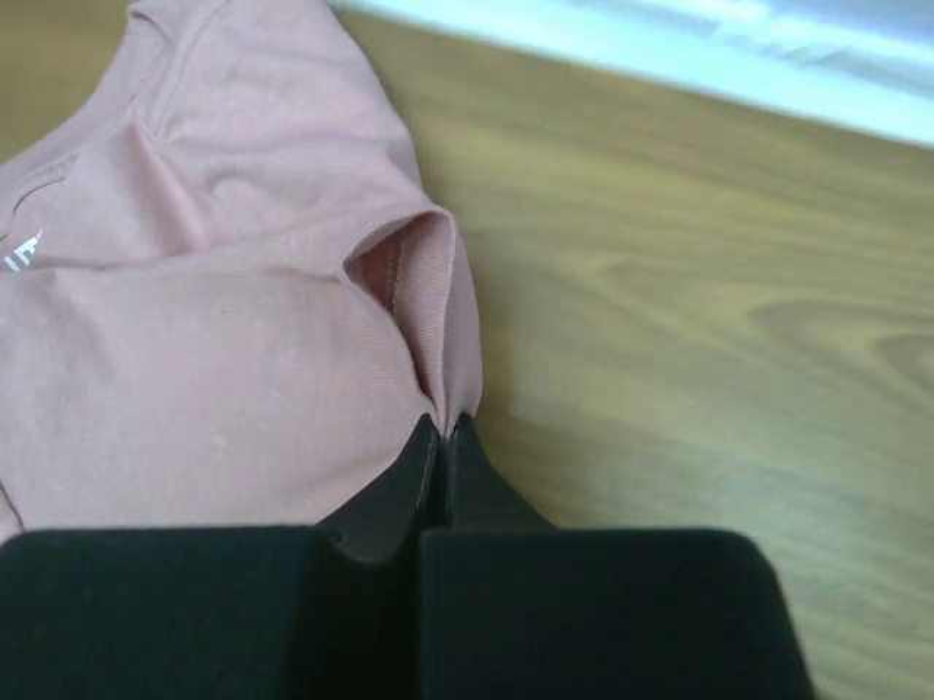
The pink cloth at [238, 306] within 5 centimeters of the fingers' ends?
=> no
